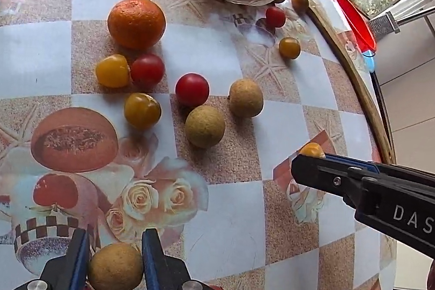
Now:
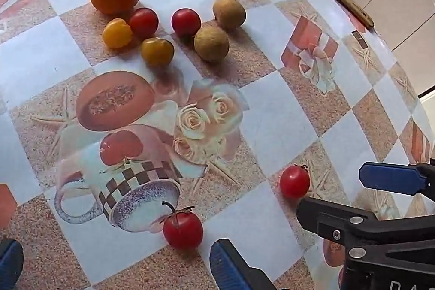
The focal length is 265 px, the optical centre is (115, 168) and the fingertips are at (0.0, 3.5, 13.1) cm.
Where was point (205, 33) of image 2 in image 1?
[202, 115]
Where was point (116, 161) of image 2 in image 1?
[46, 203]
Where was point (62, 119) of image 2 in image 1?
[17, 136]
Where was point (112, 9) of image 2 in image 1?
[123, 41]
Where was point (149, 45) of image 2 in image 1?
[136, 102]
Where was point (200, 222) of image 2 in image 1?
out of view
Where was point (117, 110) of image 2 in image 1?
[71, 152]
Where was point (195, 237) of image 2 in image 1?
out of view
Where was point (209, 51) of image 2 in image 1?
[196, 136]
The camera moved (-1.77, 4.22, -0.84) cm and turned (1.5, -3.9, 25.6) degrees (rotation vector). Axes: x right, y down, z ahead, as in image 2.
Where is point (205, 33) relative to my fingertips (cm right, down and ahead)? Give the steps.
Same point in image 1: (202, 115)
Lens distortion: too large to triangulate
Depth ≈ 15.5 cm
Right of the camera ≈ 6.1 cm
Down from the camera ≈ -9.1 cm
From the fingertips = (right, down, depth) - fingertips = (6.1, -9.1, 15.5) - (0.0, 3.5, 13.1) = (6.1, -12.6, 2.4) cm
Between the fingers? no
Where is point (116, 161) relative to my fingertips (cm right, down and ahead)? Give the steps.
Same point in image 1: (46, 203)
Lens distortion: small
Without the rotation = (46, 203) rotated by (-1.5, 3.9, -25.6) degrees = (87, 232)
Parallax in y = 232 - 161 = 71 px
Pixels from centre = 232 - 168 = 64 px
Depth = (focal length · move down - pixels from centre · move ahead) / parallax = (265 · 4.22 - 64 · (-0.84)) / 71 = (1118.3 - (-53.76)) / 71 = 1172.06 / 71 = 16.5 cm
Right of the camera = (x - centre x) · depth / focal length = (116 - 115) · 16.5 / 265 = 0.1 cm
Down from the camera = (y - centre y) · depth / focal length = (161 - 168) · 16.5 / 265 = -0.4 cm
From the fingertips = (right, down, depth) - fingertips = (0.1, -0.4, 16.5) - (0.0, 3.5, 13.1) = (0.1, -3.9, 3.4) cm
Between the fingers? no
